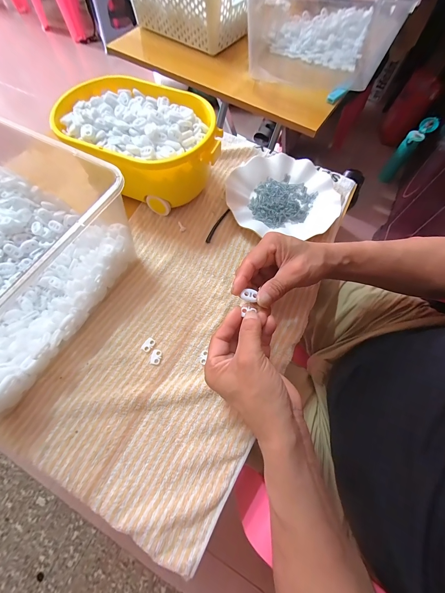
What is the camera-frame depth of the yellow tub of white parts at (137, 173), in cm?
38.3
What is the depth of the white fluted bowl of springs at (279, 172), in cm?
40.9
